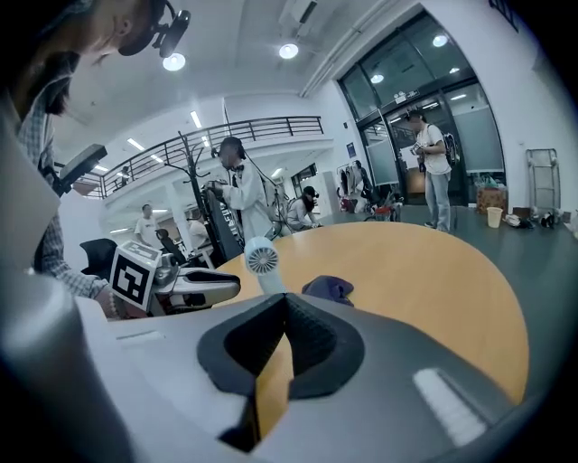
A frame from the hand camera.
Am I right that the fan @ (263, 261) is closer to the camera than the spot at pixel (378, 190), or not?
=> Yes
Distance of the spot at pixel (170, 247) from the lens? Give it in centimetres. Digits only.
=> 144.3
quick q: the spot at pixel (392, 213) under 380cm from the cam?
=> Yes
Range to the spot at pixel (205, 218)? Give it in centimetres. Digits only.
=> 91.7
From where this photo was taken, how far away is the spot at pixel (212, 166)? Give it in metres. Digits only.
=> 3.009
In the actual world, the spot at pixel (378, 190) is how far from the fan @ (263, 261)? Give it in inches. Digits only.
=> 165.0
